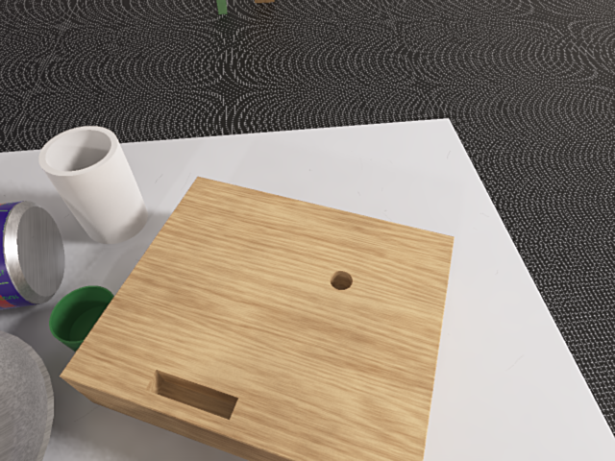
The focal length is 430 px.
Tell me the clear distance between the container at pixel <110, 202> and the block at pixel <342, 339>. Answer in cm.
4.1

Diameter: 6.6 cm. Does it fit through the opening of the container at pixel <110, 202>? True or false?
false

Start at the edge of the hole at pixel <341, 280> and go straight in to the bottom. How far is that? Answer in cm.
1.7

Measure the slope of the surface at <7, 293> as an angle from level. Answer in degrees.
81

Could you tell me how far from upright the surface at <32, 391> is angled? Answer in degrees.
49

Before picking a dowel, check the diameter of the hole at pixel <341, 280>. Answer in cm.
1.3

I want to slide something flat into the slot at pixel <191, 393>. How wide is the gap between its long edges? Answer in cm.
1.1

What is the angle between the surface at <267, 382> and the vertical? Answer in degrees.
90

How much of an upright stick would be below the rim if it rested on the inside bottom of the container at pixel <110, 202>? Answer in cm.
6.5

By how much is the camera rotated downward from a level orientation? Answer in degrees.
51

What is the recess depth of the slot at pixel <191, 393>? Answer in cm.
1.6

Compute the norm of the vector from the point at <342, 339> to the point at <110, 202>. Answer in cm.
18.1

